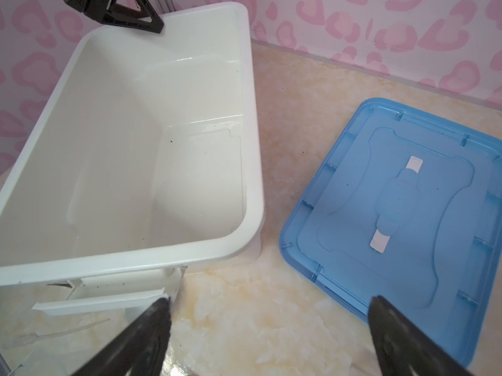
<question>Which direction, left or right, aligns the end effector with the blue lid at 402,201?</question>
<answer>right</answer>
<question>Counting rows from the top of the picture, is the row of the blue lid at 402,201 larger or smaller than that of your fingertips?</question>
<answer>smaller</answer>
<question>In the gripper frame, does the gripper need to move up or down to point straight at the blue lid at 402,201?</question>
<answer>down</answer>
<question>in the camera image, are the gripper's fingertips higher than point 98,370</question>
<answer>yes</answer>
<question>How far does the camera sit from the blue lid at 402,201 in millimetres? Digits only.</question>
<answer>315</answer>
